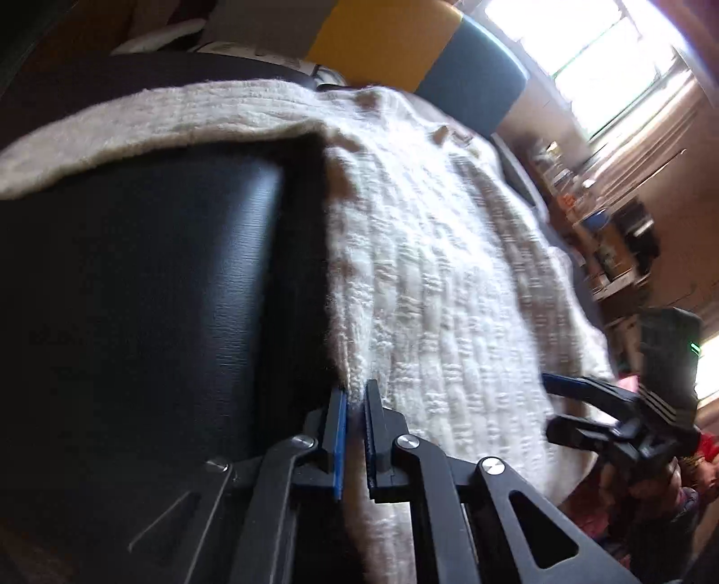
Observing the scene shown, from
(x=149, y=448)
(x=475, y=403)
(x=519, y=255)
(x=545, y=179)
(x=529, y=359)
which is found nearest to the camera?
(x=149, y=448)

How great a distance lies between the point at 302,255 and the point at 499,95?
1.103 metres

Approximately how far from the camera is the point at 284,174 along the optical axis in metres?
0.185

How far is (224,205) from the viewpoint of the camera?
0.156 m

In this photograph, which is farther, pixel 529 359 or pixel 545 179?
pixel 545 179

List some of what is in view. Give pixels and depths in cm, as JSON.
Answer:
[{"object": "cream knitted sweater", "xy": [440, 279], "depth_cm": 17.7}]

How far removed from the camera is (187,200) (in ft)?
0.479

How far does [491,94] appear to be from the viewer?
687 millimetres

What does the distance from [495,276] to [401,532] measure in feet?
0.693

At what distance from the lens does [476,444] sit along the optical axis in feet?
0.467

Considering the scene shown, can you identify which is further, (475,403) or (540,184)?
(540,184)

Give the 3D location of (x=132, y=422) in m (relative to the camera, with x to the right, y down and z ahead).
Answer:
(-0.101, 0.050, 0.091)

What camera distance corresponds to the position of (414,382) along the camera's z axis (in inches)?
5.64

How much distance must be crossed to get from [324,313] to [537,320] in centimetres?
21.0

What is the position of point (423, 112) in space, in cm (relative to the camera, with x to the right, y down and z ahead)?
(21.0, -60.1, 65.2)

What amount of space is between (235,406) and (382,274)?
0.338 ft

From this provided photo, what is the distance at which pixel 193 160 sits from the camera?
0.522 ft

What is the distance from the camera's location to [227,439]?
109 millimetres
